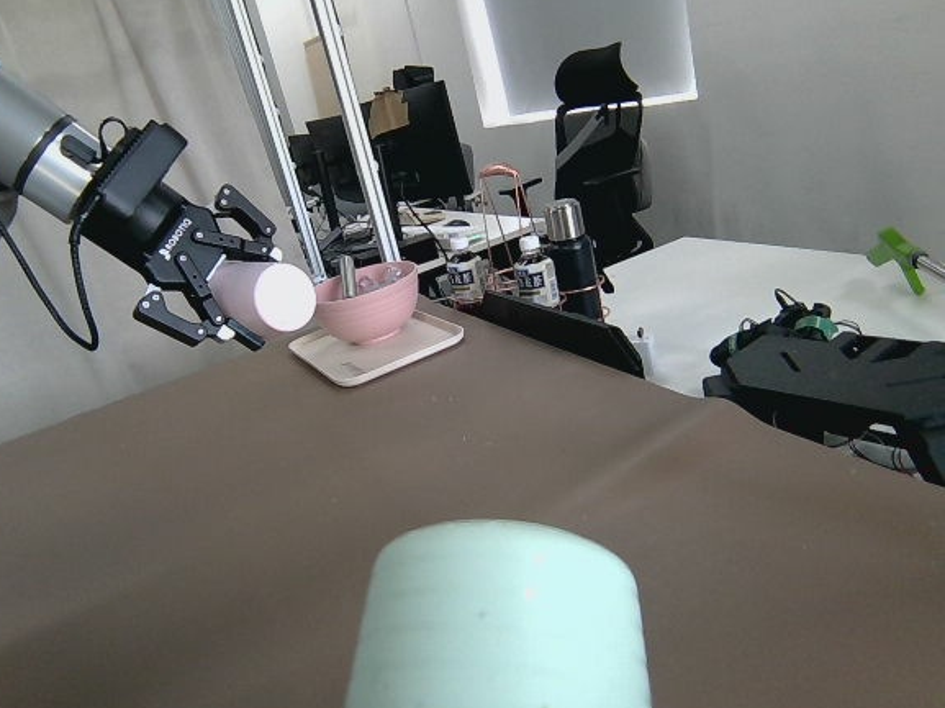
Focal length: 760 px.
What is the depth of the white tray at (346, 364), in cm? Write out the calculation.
True span ≈ 26.3 cm
Edges: (308, 363), (463, 334)
Span in pixels = √((463 - 308)² + (363 - 334)²) = 158 px
Distance from the camera = focal length × true span / span in pixels = 760 × 26.3 / 158 = 126.5 cm
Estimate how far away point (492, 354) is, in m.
1.077
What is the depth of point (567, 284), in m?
1.208
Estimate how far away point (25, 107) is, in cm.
54.9
